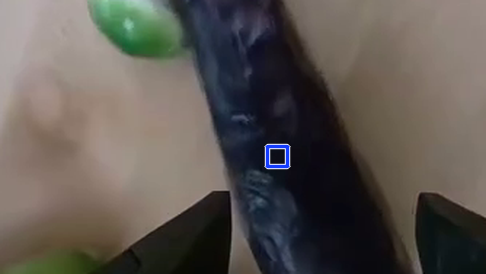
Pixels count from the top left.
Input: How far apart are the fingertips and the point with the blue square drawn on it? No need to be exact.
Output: 2 centimeters
